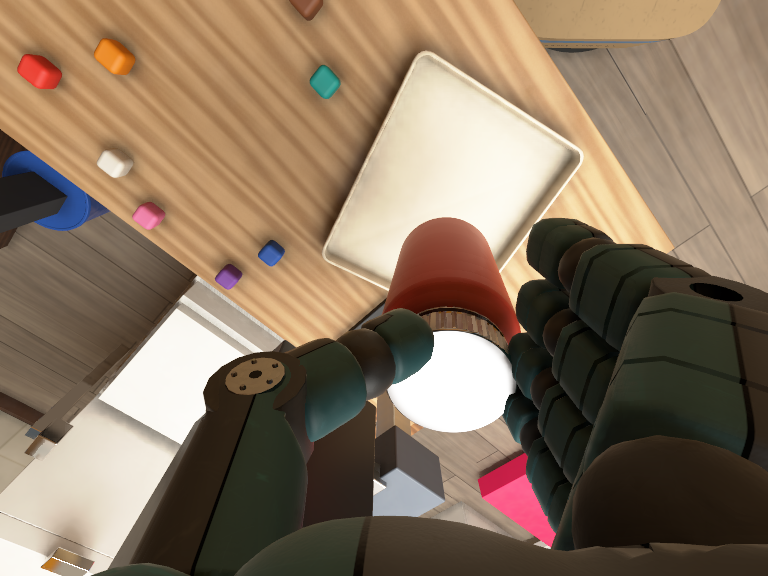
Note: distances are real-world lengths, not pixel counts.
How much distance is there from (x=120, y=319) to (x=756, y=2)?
7.787 feet

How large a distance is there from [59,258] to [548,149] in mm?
1710

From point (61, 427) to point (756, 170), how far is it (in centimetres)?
212.9

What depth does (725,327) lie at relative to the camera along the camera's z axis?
0.221 ft

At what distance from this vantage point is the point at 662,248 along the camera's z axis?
1.596ft

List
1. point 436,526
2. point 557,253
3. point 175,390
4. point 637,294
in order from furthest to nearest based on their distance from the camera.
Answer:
point 175,390 > point 557,253 > point 637,294 > point 436,526

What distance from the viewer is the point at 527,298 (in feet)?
0.514

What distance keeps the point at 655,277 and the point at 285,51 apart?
0.423 metres

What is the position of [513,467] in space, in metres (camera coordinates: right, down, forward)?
(0.645, 0.894, 1.789)

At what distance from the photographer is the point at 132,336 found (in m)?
1.530

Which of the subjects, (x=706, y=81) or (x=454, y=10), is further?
(x=706, y=81)

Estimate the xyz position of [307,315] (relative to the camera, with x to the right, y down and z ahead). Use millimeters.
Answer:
(-115, 41, 538)

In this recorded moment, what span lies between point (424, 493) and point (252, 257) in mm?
358

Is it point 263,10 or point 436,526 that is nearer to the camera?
point 436,526

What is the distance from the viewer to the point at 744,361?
2.28 inches

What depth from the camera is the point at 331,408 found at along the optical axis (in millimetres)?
120

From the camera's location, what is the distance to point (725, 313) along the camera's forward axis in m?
0.072

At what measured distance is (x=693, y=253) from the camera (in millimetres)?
1345

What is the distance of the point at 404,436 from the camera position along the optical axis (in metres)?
0.366

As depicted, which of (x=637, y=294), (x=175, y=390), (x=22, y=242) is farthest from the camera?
(x=22, y=242)

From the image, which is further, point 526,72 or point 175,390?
point 175,390

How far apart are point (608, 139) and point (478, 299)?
1.278 meters

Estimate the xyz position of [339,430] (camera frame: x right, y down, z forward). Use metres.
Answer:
(-0.032, 0.101, 0.255)
